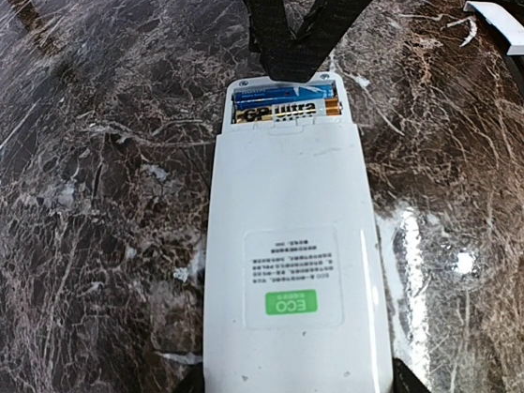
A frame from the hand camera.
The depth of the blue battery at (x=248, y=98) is 130 millimeters.
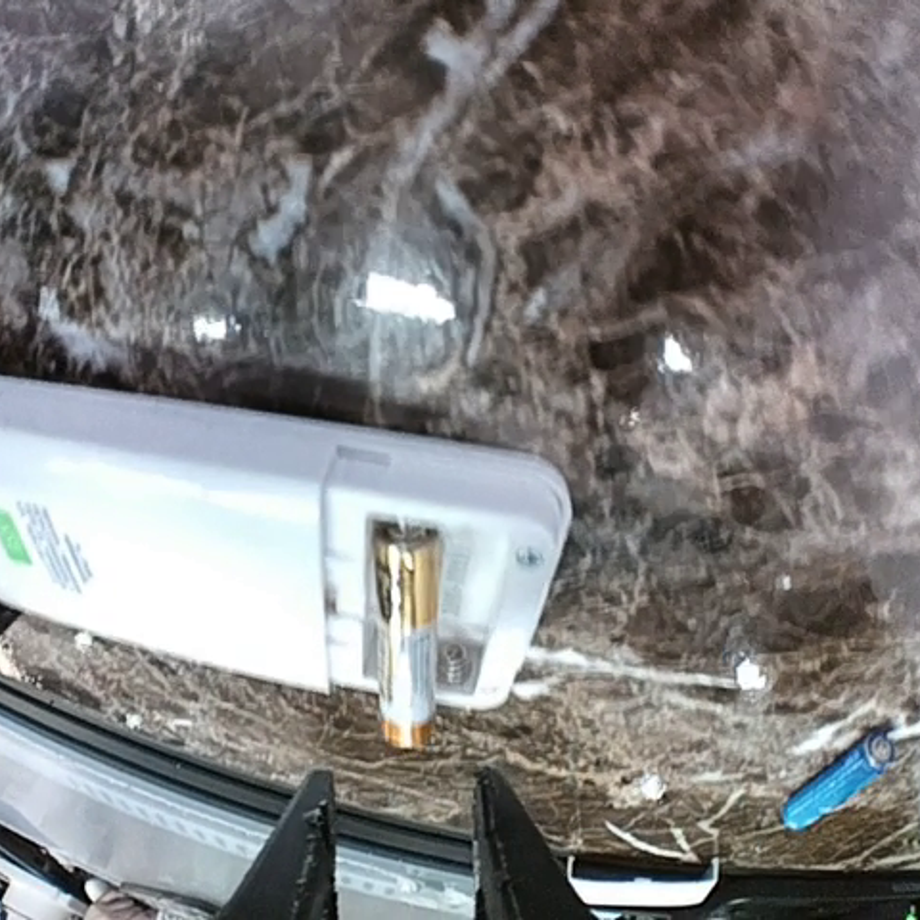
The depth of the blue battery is 119 millimeters.
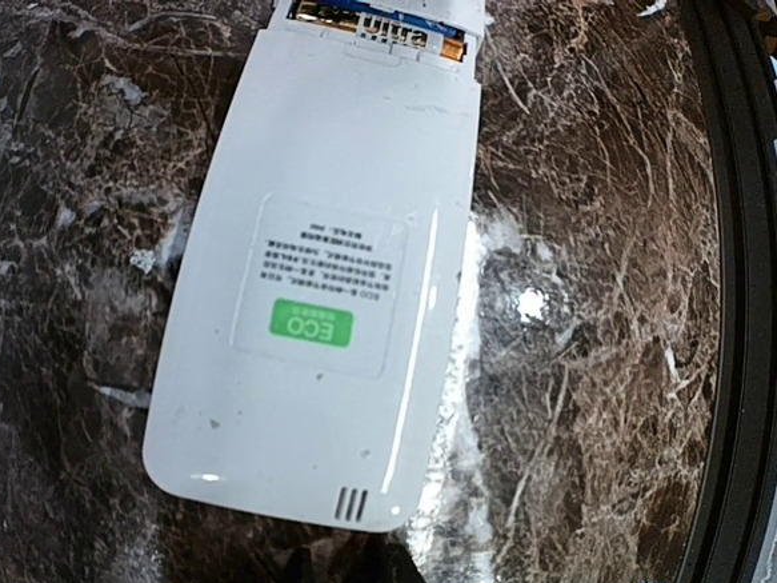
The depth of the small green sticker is 83 millimeters.
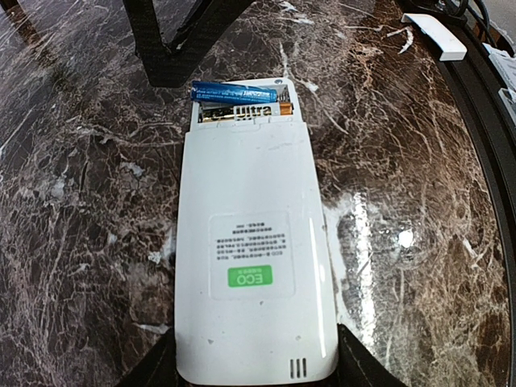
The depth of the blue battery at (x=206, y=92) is 126 millimeters.
